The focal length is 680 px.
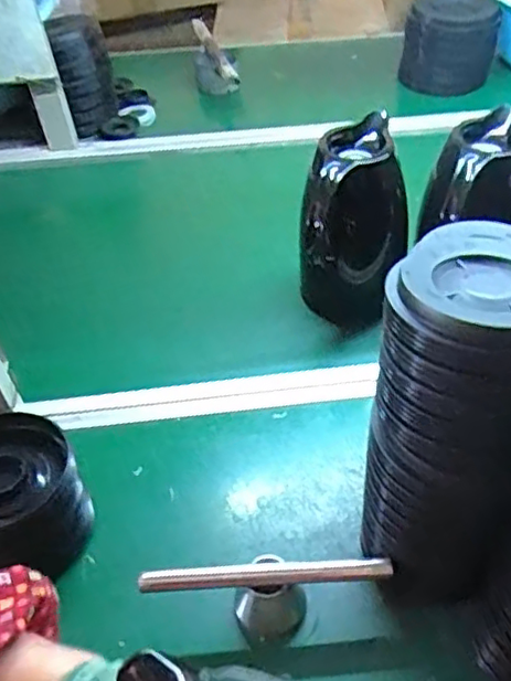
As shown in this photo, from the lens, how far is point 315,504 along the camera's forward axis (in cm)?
64.4

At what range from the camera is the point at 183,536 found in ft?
2.091

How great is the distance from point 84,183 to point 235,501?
2.193 ft

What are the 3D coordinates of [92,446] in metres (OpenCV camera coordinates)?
(-0.169, 0.112, 0.720)

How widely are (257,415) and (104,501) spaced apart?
0.591 feet

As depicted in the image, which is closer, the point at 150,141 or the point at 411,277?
the point at 411,277

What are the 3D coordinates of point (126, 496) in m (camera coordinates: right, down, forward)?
(-0.127, 0.155, 0.675)

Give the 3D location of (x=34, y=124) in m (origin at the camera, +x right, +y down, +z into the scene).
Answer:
(-0.341, -0.332, 1.140)

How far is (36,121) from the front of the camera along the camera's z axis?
1.131m

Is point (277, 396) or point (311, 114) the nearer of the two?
point (277, 396)

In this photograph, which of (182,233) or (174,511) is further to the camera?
(182,233)

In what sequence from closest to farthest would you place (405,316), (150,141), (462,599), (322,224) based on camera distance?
1. (405,316)
2. (462,599)
3. (322,224)
4. (150,141)

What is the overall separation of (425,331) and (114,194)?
0.837 m

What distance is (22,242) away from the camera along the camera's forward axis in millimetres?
1094

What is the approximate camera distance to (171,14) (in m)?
1.859

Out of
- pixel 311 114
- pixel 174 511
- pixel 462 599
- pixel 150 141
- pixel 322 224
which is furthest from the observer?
pixel 311 114

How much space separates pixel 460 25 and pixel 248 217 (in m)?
0.495

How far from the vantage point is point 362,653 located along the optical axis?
1.778 ft

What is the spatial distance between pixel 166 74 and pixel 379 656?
103.3cm

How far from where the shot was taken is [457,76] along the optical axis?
123.8 centimetres

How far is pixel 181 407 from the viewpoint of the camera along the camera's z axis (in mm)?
750

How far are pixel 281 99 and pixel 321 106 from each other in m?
0.073

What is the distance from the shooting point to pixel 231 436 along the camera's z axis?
71.6cm
